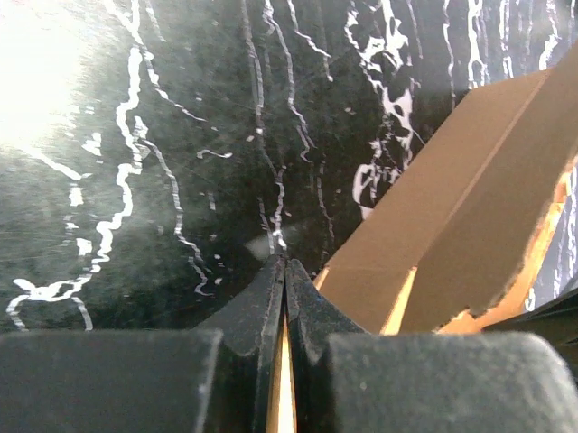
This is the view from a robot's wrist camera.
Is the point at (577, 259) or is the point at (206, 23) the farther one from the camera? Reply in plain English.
Between the point at (577, 259) and the point at (206, 23), the more distant from the lens is the point at (577, 259).
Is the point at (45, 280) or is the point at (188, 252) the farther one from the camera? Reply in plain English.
Between the point at (45, 280) and the point at (188, 252), the more distant from the lens is the point at (188, 252).
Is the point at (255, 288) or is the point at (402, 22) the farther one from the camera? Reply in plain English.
Between the point at (255, 288) and the point at (402, 22), the more distant from the lens is the point at (402, 22).
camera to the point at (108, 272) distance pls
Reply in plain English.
The range from the camera to the point at (108, 272) is 4.7 inches.
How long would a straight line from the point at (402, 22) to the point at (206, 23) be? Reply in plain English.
The Euclidean distance from the point at (402, 22) to the point at (206, 23) measures 4.8 inches.
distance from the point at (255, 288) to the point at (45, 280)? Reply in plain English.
The estimated distance from the point at (45, 280) to the point at (255, 288) is 2.3 inches.
